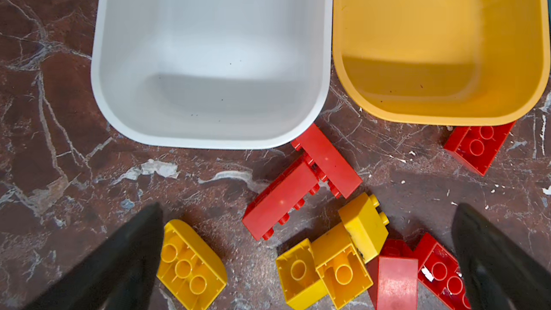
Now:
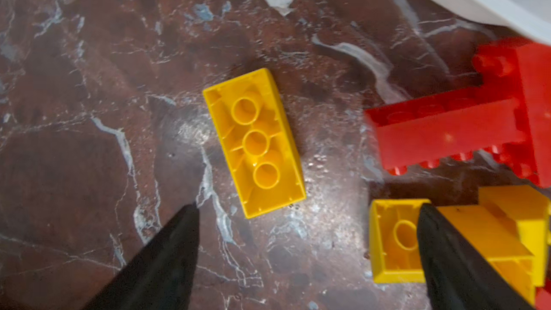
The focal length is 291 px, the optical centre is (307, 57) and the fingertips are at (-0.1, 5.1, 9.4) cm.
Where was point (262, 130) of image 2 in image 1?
[184, 258]
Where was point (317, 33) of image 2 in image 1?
[200, 177]
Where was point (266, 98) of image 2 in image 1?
[178, 238]
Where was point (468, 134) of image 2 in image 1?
[291, 194]
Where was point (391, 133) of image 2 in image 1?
[250, 218]
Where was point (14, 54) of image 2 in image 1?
[16, 301]
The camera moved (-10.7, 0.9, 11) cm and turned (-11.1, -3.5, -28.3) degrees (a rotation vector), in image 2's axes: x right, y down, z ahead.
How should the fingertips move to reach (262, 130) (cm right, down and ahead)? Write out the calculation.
Same point in image 1: (184, 258)
Lens distortion: small
Without the rotation = (184, 258) rotated by (11.1, 3.5, 28.3) degrees = (155, 115)
Shift in x = 155 − 262 = -107 px
Pixels from centre = 155 − 307 = -152 px
Depth = (focal length × move right − pixels from centre × move ahead) / shift = (291 × (-10.7) − (-152) × 11) / (-107) = (-3113.7 − (-1672)) / (-107) = -1441.7 / (-107) = 13.5 cm
Right of the camera ≈ -2.1 cm
Down from the camera ≈ 3.2 cm
Offset = (right, down, depth) − fingertips = (-2.1, 3.2, 13.5) − (-0.1, 5.1, 9.4) = (-2.0, -1.9, 4.1) cm
Between the fingers? no
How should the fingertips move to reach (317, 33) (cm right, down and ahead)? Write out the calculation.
Same point in image 1: (200, 177)
Lens distortion: small
Without the rotation = (200, 177) rotated by (11.1, 3.5, 28.3) degrees = (195, 60)
Shift in x = 195 − 317 = -122 px
Pixels from centre = 195 − 307 = -112 px
Depth = (focal length × move right − pixels from centre × move ahead) / shift = (291 × (-10.7) − (-112) × 11) / (-122) = (-3113.7 − (-1232)) / (-122) = -1881.7 / (-122) = 15.4 cm
Right of the camera = (x − centre x) × depth / focal length = (317 − 307) × 15.4 / 291 = 0.5 cm
Down from the camera = (y − centre y) × depth / focal length = (33 − 57) × 15.4 / 291 = -1.3 cm
Offset = (right, down, depth) − fingertips = (0.5, -1.3, 15.4) − (-0.1, 5.1, 9.4) = (0.6, -6.4, 6.0) cm
Between the fingers? no
